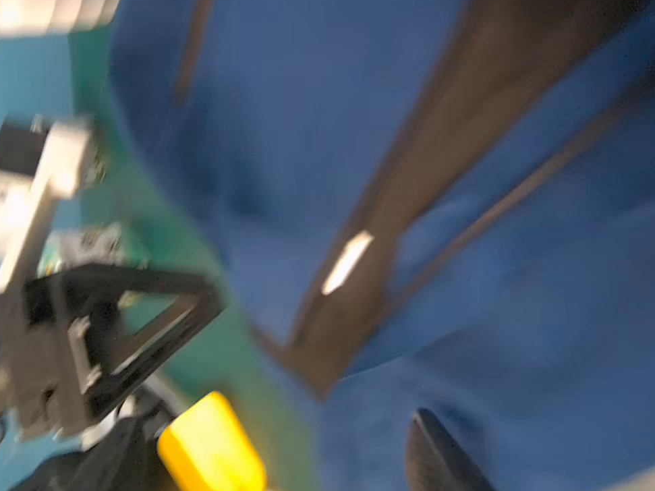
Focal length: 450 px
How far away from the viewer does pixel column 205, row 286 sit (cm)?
24.9 cm
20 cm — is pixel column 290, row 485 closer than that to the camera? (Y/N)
N
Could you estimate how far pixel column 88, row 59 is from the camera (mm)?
457 mm
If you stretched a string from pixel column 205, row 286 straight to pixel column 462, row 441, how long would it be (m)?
0.145 m
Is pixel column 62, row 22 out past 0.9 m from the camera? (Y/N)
N
